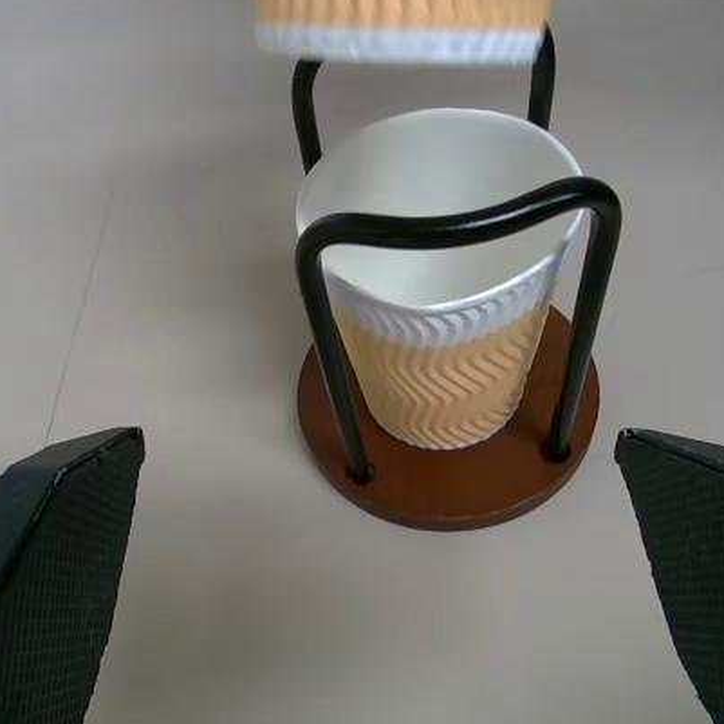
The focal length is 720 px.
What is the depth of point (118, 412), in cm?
27.8
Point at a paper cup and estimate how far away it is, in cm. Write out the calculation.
Pixel: (324, 9)
Opposite edges: (257, 11), (549, 11)
Span in the image = 549 - 257 = 292 px
Actual span: about 5.0 cm
Distance from the camera = focal length * actual span / span in the image = 720 * 5.0 / 292 = 12.3 cm
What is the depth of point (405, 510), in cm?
22.8
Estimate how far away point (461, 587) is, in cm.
22.1
